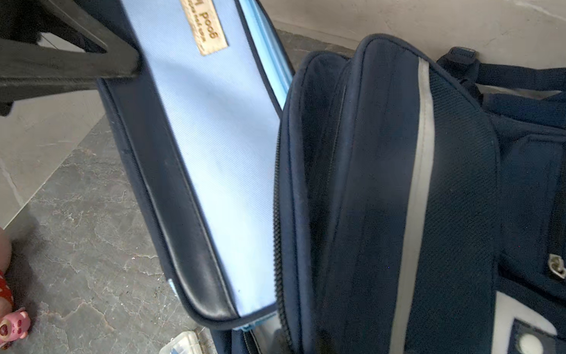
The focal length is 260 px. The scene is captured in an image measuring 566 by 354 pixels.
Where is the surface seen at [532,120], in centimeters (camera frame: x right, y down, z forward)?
(25.7, -5.4, 24.9)

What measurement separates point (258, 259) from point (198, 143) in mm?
65

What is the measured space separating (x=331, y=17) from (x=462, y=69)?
0.748ft

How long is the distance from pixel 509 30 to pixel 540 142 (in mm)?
143

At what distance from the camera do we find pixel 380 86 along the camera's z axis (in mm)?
146

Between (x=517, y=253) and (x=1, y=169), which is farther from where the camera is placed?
(x=1, y=169)

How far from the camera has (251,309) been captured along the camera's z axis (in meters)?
0.128

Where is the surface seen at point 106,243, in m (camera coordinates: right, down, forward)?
(-0.273, 0.100, 0.419)

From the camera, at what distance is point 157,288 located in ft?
1.169

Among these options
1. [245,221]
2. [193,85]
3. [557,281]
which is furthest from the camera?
[557,281]

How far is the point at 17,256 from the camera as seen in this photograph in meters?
0.473

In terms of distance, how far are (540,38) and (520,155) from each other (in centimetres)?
14.6

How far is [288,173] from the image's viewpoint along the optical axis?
0.099 meters

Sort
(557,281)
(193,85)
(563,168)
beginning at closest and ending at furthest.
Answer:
1. (193,85)
2. (557,281)
3. (563,168)

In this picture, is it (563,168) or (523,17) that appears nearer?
(563,168)

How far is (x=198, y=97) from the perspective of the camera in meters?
0.147

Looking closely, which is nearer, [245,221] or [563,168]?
[245,221]

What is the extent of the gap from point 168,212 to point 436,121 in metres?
0.169

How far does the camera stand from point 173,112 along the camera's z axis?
0.484 feet

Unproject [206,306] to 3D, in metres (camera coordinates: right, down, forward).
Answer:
(-0.039, 0.063, 0.132)

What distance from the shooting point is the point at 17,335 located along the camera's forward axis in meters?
0.381

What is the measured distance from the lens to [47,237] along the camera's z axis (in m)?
0.469

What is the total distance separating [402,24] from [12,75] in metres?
0.416
